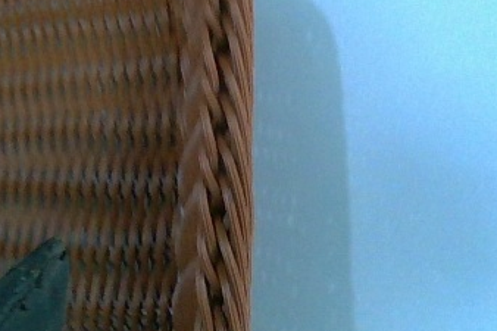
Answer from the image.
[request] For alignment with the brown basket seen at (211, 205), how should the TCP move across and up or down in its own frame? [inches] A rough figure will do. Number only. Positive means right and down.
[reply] [-1, 1]
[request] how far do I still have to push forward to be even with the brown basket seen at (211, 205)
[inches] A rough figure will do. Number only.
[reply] 2
